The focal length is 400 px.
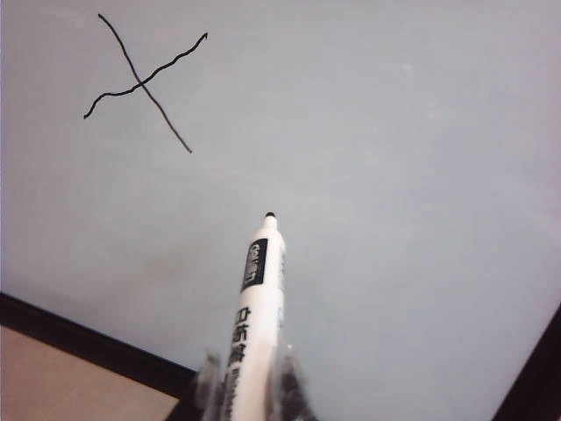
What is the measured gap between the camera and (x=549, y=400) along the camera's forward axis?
0.320 metres

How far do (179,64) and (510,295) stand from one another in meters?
0.319

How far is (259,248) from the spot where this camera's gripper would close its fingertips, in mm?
55

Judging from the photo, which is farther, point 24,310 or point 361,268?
point 24,310

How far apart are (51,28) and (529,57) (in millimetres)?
372

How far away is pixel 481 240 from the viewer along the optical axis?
12.00 inches

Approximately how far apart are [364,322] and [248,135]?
0.616 ft

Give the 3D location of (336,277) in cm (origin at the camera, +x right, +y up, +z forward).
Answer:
(4.3, -5.8, 34.1)

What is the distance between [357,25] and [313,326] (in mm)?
249

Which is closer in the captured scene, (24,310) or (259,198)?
(259,198)

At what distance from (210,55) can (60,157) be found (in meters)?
0.180

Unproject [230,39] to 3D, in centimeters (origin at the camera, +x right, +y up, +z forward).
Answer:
(-4.2, 12.9, 30.5)

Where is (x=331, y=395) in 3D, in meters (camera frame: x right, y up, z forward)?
(0.044, -0.175, 0.377)

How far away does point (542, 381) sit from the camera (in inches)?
12.63

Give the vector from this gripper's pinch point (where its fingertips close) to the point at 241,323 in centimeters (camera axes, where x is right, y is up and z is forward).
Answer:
(-0.4, 0.5, 1.8)

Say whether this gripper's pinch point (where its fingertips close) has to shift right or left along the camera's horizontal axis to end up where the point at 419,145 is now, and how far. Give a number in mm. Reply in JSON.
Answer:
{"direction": "right", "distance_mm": 107}

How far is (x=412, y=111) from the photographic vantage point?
0.945ft

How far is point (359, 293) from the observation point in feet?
1.115

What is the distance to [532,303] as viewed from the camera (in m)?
0.311

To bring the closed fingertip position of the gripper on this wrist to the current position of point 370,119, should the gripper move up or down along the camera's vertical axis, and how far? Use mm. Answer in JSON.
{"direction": "up", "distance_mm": 104}

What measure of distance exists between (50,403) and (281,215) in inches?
10.93

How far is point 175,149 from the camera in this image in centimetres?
34.4

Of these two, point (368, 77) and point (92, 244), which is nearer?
point (368, 77)

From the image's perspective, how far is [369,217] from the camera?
0.319m

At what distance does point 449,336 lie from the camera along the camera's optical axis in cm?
33.5
